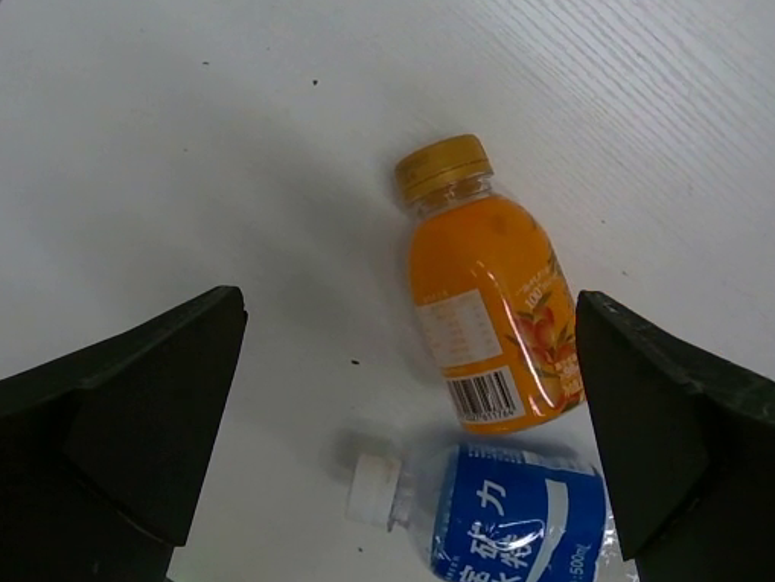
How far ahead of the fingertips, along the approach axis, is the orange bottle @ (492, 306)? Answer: About 0.040 m along the axis.
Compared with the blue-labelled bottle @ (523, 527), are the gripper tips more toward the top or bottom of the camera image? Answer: The gripper tips are closer to the top edge than the blue-labelled bottle @ (523, 527).
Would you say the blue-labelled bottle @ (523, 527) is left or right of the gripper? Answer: Right, no doubt.
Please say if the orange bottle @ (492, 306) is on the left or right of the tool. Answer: The orange bottle @ (492, 306)? right.
